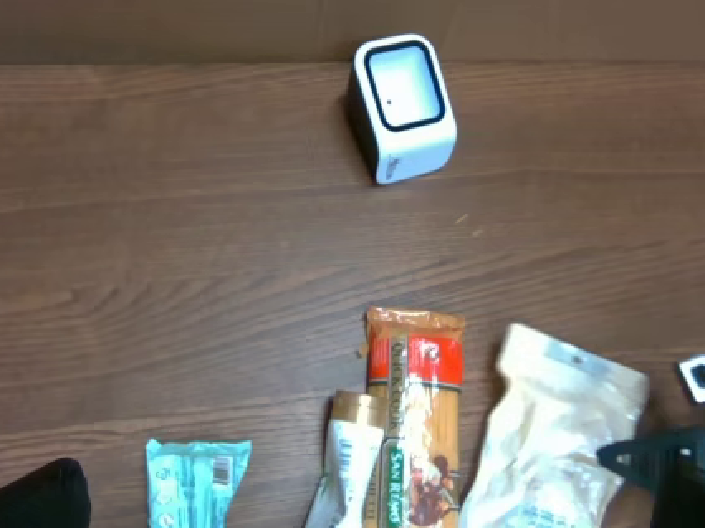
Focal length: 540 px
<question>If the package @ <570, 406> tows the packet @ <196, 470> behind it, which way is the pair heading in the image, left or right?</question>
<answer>Right</answer>
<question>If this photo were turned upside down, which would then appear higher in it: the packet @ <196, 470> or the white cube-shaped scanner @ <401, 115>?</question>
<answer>The packet</answer>
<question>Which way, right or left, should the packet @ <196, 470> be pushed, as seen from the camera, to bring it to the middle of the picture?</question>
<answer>Right</answer>
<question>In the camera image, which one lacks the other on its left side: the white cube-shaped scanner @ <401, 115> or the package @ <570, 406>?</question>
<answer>The white cube-shaped scanner</answer>
